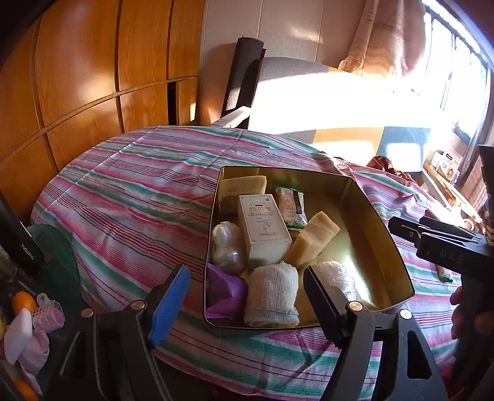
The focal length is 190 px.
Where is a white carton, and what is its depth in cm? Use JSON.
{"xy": [262, 228], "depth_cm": 23.1}
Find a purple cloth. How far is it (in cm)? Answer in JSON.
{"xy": [225, 293], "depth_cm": 17.9}
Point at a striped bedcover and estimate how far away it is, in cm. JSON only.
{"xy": [129, 191], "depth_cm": 34.1}
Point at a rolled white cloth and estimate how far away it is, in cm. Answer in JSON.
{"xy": [273, 296], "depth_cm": 17.4}
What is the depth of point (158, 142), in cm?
51.4
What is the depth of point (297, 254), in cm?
22.5
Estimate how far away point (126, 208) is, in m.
0.308
